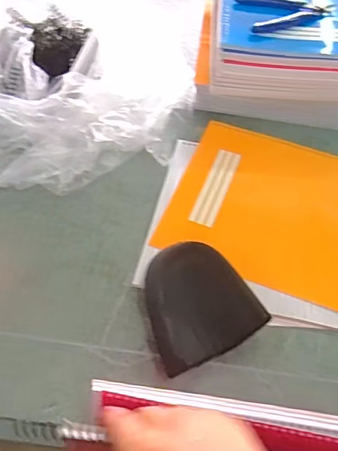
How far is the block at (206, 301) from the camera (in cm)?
40.8
